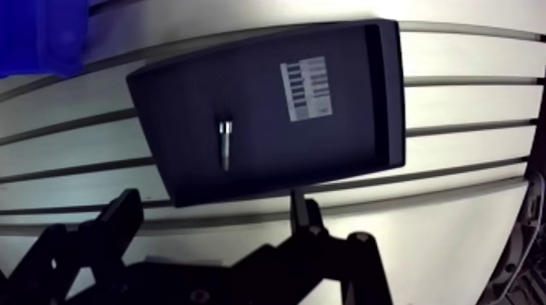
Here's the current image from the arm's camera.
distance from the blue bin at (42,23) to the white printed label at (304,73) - 20.2 centimetres
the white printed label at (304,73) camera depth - 24.0 centimetres
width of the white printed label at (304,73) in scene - 3.6 centimetres
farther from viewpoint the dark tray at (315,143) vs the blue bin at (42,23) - The dark tray
